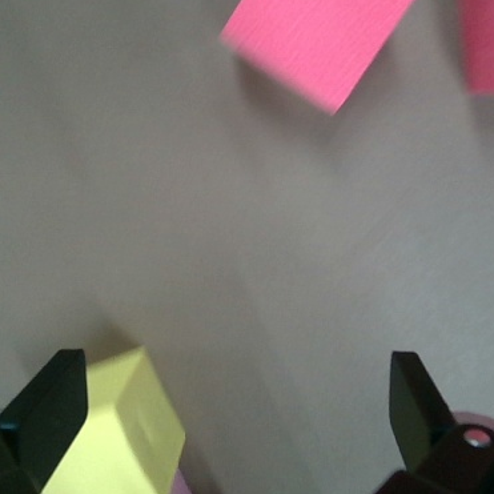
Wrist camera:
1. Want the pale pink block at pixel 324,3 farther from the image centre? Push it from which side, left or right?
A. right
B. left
B
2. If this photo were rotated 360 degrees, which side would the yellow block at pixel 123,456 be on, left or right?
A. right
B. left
B
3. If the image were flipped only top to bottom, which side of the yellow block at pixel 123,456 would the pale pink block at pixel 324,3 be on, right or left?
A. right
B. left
A
